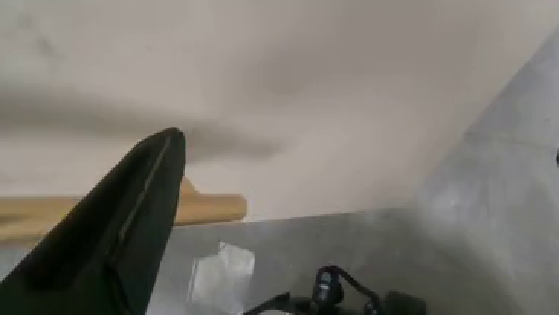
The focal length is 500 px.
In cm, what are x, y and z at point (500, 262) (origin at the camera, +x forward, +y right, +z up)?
(64.6, 29.9, -14.2)

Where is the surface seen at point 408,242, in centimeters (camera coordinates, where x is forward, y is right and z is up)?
(70.9, 18.9, -12.3)

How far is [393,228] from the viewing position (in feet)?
2.37

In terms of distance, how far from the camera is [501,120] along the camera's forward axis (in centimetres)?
66.4

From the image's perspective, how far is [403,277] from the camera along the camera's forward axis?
2.325 ft

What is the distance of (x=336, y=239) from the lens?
2.507 feet

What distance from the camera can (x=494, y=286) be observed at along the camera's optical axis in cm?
64.8

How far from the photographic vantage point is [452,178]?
68.6cm

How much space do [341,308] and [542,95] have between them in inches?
15.45

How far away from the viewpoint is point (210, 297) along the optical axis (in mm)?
876

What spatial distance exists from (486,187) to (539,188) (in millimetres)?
69

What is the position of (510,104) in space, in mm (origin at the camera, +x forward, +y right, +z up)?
(662, 322, 73)

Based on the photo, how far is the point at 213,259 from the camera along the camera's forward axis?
874mm

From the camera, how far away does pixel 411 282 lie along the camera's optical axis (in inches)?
27.70
